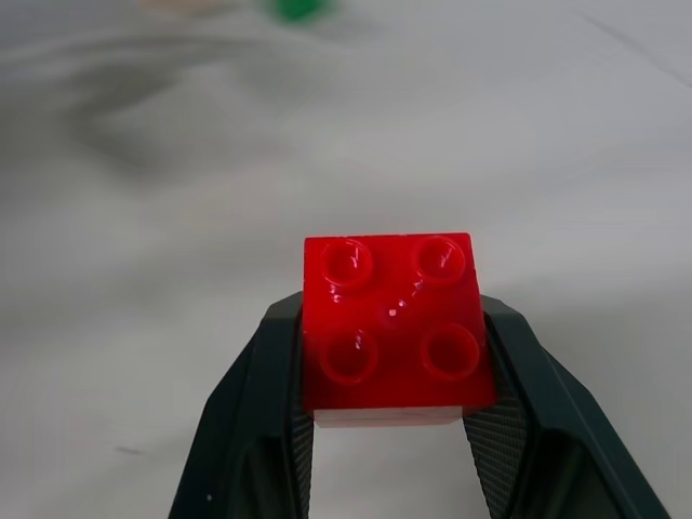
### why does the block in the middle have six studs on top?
it only has four studs

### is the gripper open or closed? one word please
closed

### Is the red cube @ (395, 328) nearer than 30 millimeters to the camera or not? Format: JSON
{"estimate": false}

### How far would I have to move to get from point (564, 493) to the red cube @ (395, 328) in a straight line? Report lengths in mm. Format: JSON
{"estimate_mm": 34}

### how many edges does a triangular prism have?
nine edges

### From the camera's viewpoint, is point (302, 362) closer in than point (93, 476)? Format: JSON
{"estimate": true}

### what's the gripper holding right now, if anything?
it's holding a red toy block with studs on top.

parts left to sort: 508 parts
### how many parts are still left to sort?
508 parts

